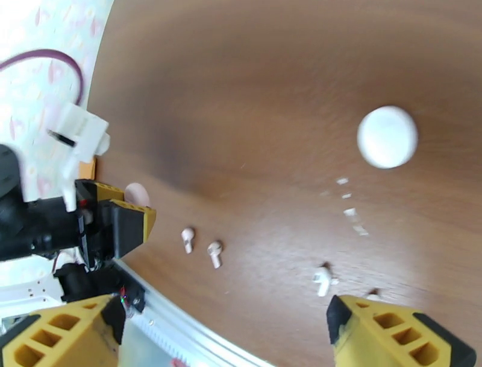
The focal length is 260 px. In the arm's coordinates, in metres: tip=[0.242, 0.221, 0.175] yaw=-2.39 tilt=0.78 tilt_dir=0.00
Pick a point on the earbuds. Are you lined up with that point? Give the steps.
Earbuds: at (215, 253)
Spot straight below the gripper: (334, 239)
Error right in the picture ≈ -0.140 m
Error up in the picture ≈ -0.028 m
Picture right, in the arm's axes = (cos(yaw), sin(yaw)) = (cos(-2.39), sin(-2.39)) = (-0.731, -0.683)
Picture up, in the arm's axes = (-sin(yaw), cos(yaw)) = (0.683, -0.731)
Move = error right × picture right + error up × picture up = -0.140 × (-0.731, -0.683) + (-0.028) × (0.683, -0.731) = (0.083, 0.116) m
New position = tip + move = (0.242, 0.221) + (0.083, 0.116) = (0.325, 0.337) m
Length of the move = √(0.083² + 0.116²) = 0.143 m
Lined up (within 0.02 m)? 0.143 ≥ 0.02, so no
